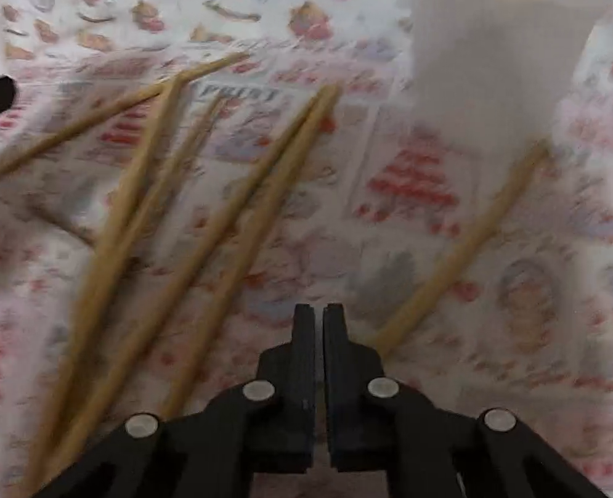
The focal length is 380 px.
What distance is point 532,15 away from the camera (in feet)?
0.284

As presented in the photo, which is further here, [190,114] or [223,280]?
[190,114]

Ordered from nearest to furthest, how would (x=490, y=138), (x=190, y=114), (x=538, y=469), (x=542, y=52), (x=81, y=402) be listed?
(x=538, y=469)
(x=542, y=52)
(x=81, y=402)
(x=490, y=138)
(x=190, y=114)

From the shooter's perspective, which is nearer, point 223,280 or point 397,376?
point 397,376

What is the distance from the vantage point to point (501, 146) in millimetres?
156

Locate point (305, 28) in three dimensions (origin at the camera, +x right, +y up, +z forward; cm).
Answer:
(-0.1, 14.3, 21.6)

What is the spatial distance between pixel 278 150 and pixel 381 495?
0.153 meters

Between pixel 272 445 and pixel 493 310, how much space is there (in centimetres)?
9.6

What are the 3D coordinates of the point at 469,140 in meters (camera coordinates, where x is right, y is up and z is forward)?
(0.077, 0.050, 0.161)

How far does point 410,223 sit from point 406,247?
0.037 feet

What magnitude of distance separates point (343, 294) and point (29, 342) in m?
0.153

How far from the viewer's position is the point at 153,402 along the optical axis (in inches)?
5.02

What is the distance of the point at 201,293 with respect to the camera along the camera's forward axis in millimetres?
147

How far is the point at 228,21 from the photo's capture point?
0.224 metres

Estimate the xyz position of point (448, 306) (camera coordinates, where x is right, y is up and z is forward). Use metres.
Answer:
(0.052, -0.021, 0.130)

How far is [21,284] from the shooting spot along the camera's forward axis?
0.534ft

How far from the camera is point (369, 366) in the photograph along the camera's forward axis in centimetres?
9.1

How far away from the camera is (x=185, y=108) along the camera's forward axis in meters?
0.207

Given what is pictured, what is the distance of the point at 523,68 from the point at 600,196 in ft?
0.258

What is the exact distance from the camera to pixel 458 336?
0.407ft

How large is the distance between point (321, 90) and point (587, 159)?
148mm

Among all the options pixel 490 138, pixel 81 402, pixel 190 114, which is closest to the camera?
pixel 81 402

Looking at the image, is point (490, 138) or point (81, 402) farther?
point (490, 138)
